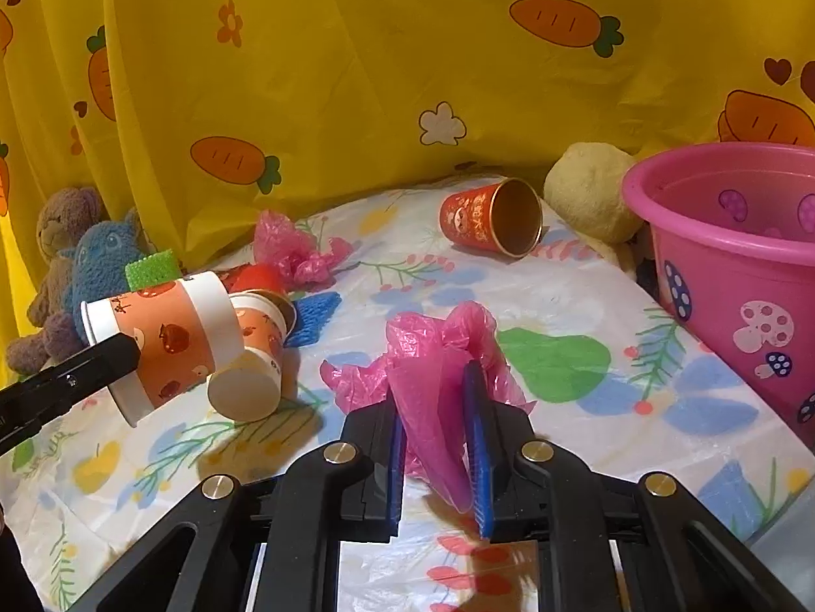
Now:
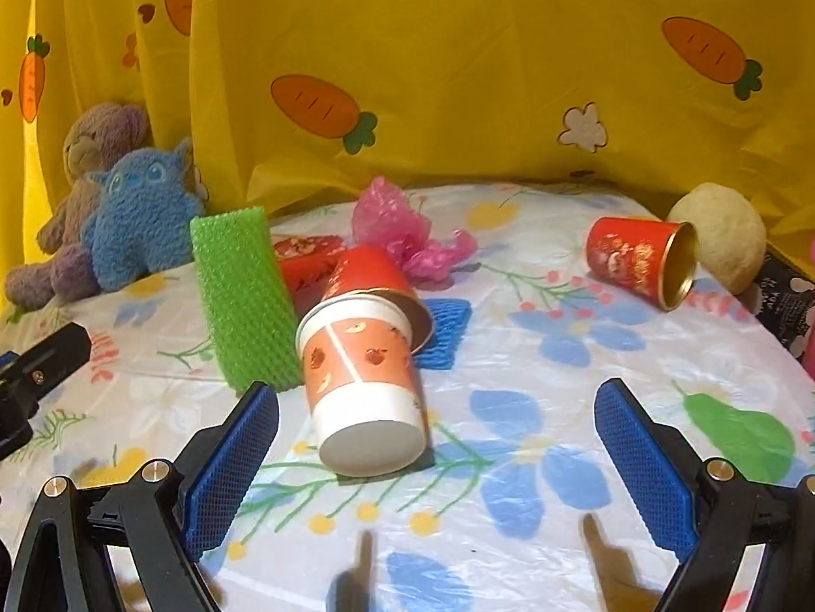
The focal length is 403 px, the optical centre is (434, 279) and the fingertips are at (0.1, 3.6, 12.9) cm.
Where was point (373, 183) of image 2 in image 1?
[261, 216]
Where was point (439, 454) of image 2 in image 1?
[294, 401]
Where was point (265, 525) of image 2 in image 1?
[182, 465]
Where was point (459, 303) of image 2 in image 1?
[327, 294]
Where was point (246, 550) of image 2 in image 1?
[170, 484]
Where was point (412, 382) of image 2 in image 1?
[273, 350]
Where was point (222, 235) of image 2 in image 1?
[143, 273]
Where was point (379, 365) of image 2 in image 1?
[247, 337]
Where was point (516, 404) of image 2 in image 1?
[356, 360]
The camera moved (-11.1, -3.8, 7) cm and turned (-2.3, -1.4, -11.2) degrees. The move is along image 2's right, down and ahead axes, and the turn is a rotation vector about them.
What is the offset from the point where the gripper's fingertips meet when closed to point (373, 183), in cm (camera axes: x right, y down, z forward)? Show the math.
Match in image 1: (261, 216)
Lens distortion: too large to triangulate
Depth ≈ 35.4 cm
Right of the camera ≈ -5.5 cm
Down from the camera ≈ -8.6 cm
From the fingertips = (right, down, depth) − fingertips = (-5.5, -8.6, 35.4) − (0.1, 3.6, 12.9) = (-5.6, -12.2, 22.5) cm
Between the fingers? no
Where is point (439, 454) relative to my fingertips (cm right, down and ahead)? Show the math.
Match in image 1: (294, 401)
Lens distortion: too large to triangulate
Depth ≈ 20.3 cm
Right of the camera ≈ 0.3 cm
Down from the camera ≈ 9.4 cm
From the fingertips = (right, down, depth) − fingertips = (0.3, 9.4, 20.3) − (0.1, 3.6, 12.9) = (0.2, 5.8, 7.4) cm
Between the fingers? no
